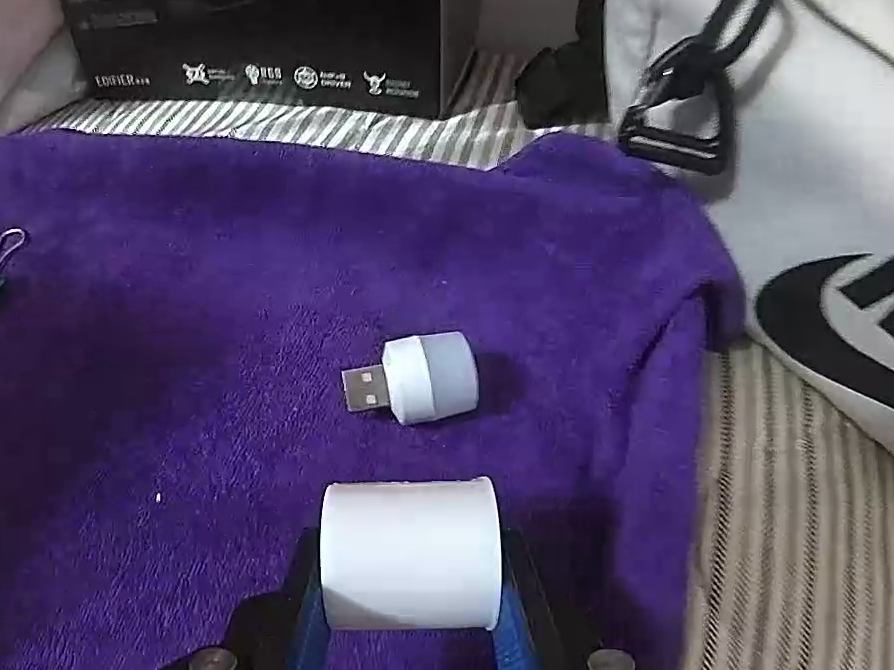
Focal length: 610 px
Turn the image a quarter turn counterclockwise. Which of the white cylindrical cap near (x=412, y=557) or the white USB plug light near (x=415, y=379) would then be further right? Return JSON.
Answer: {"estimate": "the white cylindrical cap"}
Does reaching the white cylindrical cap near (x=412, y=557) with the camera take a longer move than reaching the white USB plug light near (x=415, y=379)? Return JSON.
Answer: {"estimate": "no"}
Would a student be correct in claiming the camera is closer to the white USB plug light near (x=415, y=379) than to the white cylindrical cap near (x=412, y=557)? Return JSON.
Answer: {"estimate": "no"}
